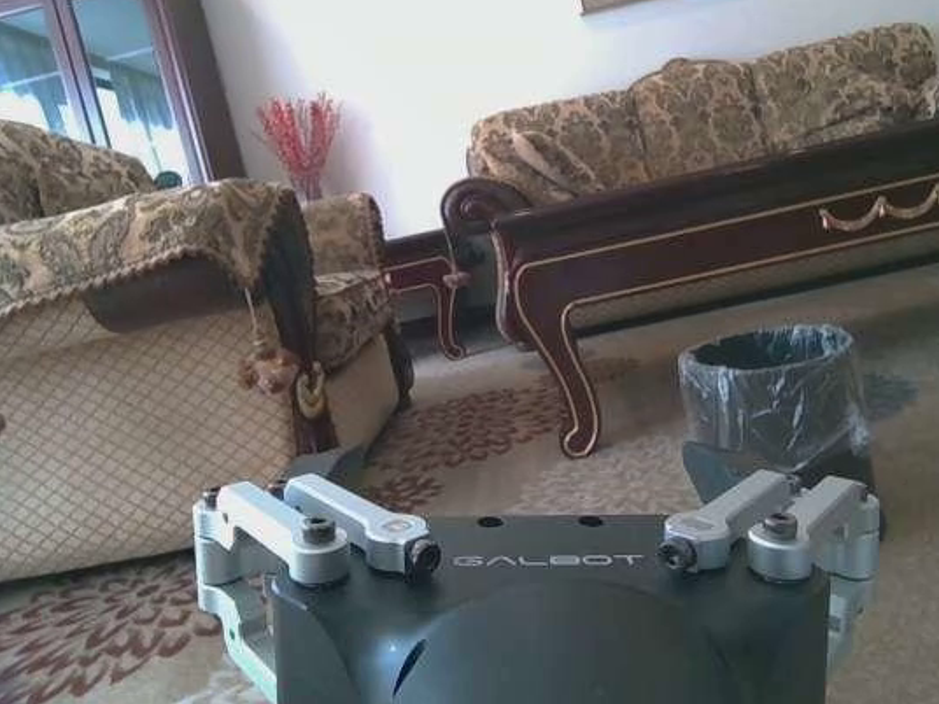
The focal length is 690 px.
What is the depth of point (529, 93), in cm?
333.3
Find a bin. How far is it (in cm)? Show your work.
Location: (771, 391)
Opposite edges: (687, 419), (866, 400)
Apparent span = sqrt((866 - 687)**2 + (419 - 400)**2) = 180 px
Real span ~ 21.8 cm
Distance = focal length * real span / apparent span = 690 * 21.8 / 180 = 83.6 cm
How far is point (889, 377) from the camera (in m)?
1.445
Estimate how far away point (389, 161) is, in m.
3.403
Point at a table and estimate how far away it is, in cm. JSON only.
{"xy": [750, 228], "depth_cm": 132.7}
